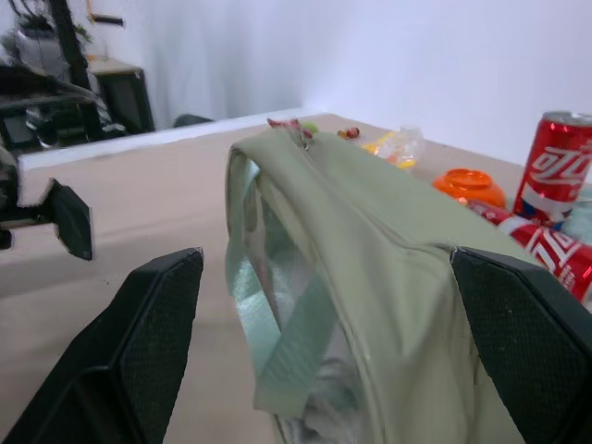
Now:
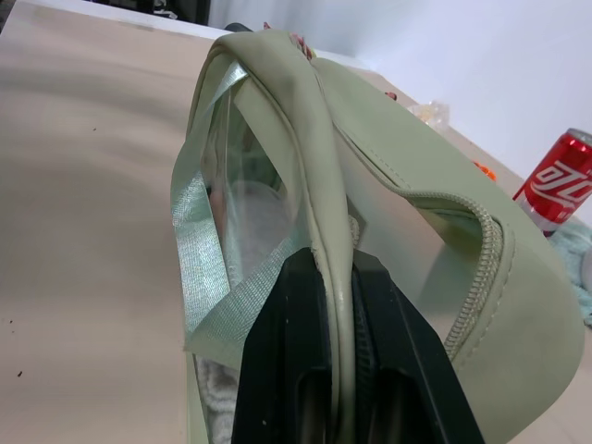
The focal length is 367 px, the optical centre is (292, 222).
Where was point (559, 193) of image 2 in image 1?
[561, 175]
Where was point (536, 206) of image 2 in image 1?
[545, 193]
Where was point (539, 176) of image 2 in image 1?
[536, 165]
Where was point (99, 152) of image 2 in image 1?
hidden
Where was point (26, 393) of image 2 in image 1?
out of view
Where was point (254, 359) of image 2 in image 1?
on the gripper
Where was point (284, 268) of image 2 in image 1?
on the gripper
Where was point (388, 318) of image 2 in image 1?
on the gripper
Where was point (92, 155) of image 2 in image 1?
hidden
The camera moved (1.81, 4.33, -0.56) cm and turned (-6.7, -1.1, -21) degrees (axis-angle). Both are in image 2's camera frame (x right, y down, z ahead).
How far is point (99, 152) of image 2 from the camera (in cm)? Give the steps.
Match in image 1: hidden, so can't triangulate
Depth by eye ≈ 34.1 cm
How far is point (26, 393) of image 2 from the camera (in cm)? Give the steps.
Match in image 1: out of view, so can't triangulate
Depth by eye ≈ 17.8 cm
